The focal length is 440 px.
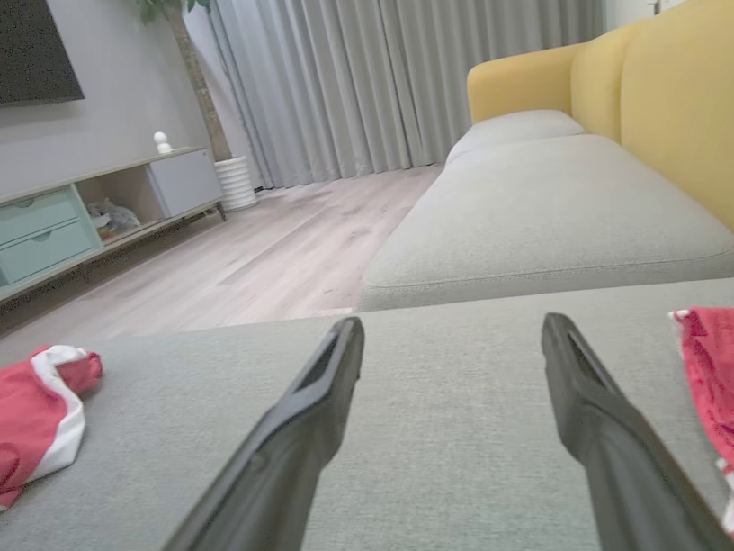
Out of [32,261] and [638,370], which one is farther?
[32,261]

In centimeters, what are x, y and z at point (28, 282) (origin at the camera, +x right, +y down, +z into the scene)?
(-137.0, 3.1, 203.6)

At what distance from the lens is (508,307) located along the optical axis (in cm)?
39.8

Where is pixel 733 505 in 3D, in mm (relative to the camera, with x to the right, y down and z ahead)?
(158, 100, 162)

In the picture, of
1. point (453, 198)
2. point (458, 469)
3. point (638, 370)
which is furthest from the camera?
point (453, 198)

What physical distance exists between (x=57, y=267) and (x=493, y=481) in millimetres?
2392

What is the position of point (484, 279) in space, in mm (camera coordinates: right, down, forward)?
(155, 5, 573)

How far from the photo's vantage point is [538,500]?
0.197 meters

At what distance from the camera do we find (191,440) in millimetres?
320

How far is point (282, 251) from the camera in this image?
2180 mm

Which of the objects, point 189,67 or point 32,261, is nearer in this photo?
point 32,261

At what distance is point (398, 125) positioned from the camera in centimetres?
361.3

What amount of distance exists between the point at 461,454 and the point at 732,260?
47.9cm

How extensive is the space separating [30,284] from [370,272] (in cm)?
192.6

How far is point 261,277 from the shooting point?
6.193ft

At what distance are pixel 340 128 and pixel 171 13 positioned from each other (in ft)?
4.308

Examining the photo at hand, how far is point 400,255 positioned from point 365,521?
0.491 meters

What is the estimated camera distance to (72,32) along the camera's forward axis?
106.34 inches

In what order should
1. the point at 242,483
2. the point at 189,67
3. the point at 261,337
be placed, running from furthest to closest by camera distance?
the point at 189,67 → the point at 261,337 → the point at 242,483

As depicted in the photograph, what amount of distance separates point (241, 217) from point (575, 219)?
2.850 meters

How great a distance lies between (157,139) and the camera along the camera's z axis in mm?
3012

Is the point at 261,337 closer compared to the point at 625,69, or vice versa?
the point at 261,337

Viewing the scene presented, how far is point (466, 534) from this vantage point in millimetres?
193
